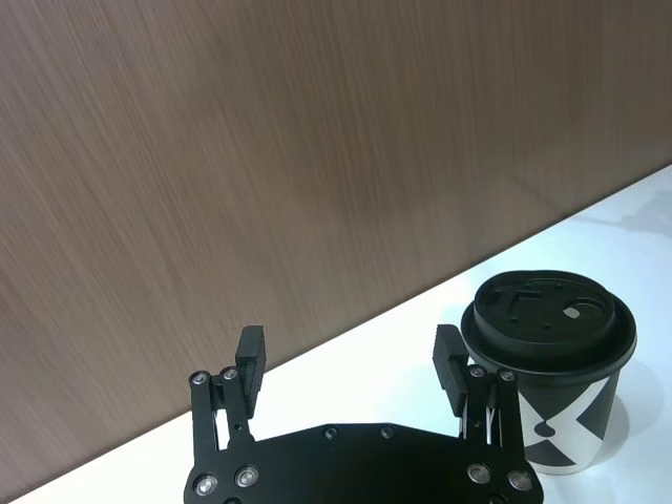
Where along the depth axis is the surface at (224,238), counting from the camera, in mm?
~361 millimetres.
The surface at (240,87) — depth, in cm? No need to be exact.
~33 centimetres.
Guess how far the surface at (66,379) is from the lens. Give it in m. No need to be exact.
~0.34 metres.
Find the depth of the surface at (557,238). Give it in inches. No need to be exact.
~19 inches.
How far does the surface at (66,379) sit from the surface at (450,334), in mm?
~330 millimetres.
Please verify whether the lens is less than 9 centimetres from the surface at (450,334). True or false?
False.
